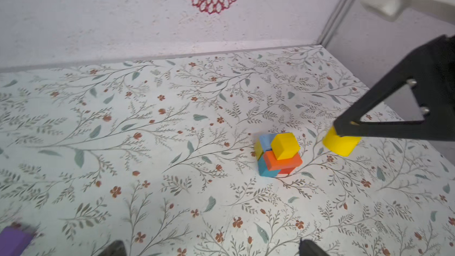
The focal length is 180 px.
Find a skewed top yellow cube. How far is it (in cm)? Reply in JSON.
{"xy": [285, 144], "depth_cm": 28.9}
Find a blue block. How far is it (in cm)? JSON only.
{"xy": [265, 172], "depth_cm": 33.0}
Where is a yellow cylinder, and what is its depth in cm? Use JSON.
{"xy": [341, 145], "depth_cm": 19.6}
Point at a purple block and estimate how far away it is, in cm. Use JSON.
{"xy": [12, 241], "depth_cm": 22.6}
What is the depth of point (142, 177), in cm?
30.7
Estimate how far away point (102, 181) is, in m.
0.295
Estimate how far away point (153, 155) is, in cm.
33.2
